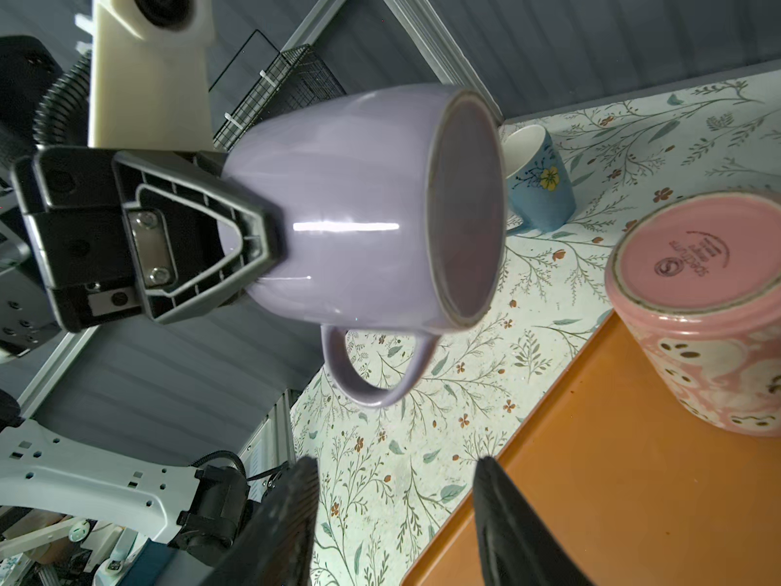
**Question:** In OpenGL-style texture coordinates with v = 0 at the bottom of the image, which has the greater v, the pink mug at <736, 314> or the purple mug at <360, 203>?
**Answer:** the purple mug

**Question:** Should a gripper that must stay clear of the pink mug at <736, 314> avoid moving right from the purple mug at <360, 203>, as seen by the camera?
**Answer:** yes

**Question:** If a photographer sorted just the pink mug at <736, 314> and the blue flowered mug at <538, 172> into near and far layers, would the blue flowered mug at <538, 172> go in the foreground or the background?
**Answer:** the background

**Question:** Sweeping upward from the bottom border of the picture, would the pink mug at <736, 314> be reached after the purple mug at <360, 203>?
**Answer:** no

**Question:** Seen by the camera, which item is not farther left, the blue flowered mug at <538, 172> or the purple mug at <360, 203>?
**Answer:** the blue flowered mug

